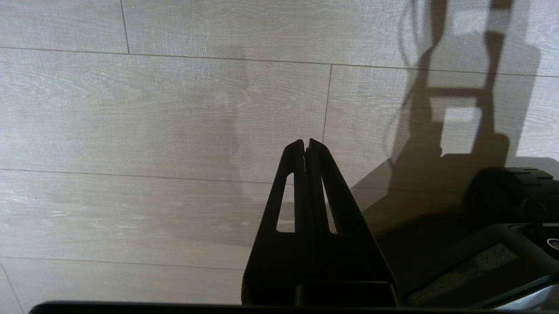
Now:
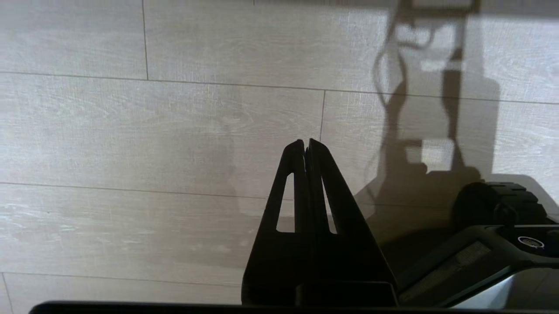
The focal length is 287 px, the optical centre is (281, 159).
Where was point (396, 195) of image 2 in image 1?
[406, 179]
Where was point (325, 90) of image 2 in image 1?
[331, 65]
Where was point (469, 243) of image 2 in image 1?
[491, 244]
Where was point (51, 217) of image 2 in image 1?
[40, 203]
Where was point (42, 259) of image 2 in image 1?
[36, 244]
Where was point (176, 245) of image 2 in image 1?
[173, 230]
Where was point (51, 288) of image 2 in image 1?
[50, 271]
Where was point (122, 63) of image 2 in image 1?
[98, 35]
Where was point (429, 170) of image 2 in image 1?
[444, 153]
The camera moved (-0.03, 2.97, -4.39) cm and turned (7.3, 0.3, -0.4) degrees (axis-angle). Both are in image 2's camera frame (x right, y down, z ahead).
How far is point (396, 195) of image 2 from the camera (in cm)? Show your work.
Same point in image 1: (406, 179)
Lens distortion: small
Corrected for the turn = (406, 179) rotated by (-7.3, -0.3, 0.4) degrees = (406, 217)
Disparity in y = 217 - 195 = 22 px
Pixels from centre = 217 - 159 = 58 px
Depth = (focal length * move down - pixels from centre * move ahead) / disparity = (287 * 2.97 - 58 * (-4.39)) / 22 = (852.39 - (-254.62)) / 22 = 1107.01 / 22 = 50.3 cm
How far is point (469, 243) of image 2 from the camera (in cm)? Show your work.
Same point in image 1: (491, 244)
Lens distortion: small
Corrected for the turn = (491, 244) rotated by (-7.3, -0.3, 0.4) degrees = (498, 287)
Disparity in y = 287 - 243 = 44 px
Pixels from centre = 287 - 159 = 128 px
Depth = (focal length * move down - pixels from centre * move ahead) / disparity = (287 * 2.97 - 128 * (-4.39)) / 44 = (852.39 - (-561.92)) / 44 = 1414.31 / 44 = 32.1 cm
